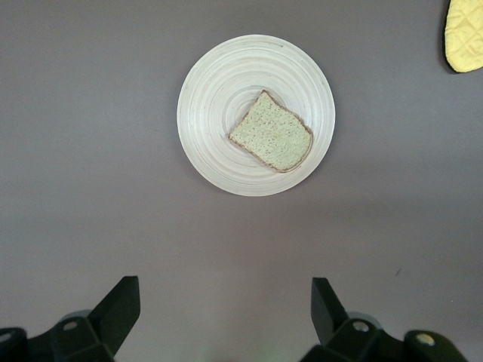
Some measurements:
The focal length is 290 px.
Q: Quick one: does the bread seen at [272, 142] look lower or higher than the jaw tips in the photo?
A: Higher.
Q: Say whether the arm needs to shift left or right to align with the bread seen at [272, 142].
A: Right.
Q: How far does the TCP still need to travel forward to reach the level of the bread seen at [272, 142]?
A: 415 millimetres.
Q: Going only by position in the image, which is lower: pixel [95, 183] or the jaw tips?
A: The jaw tips.
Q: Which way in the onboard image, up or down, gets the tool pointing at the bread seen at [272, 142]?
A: Up.
